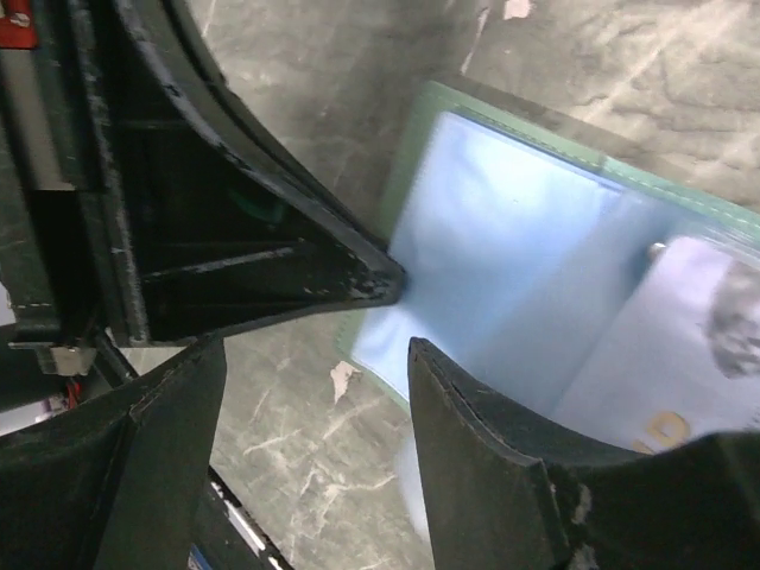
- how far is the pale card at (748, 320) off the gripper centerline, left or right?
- 10 cm to the right
